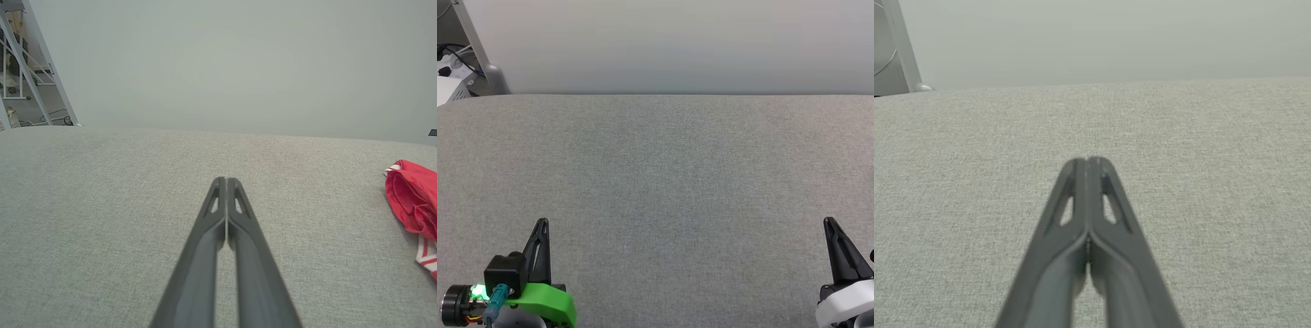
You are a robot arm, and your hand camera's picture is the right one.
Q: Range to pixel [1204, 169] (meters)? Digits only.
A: 0.320
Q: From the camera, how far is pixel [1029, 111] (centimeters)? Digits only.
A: 41.4
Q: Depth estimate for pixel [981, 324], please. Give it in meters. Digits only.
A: 0.231
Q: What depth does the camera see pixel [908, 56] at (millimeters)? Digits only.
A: 711
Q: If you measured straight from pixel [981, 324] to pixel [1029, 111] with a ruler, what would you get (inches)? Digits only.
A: 9.1
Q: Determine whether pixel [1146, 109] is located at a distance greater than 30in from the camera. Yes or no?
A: No.
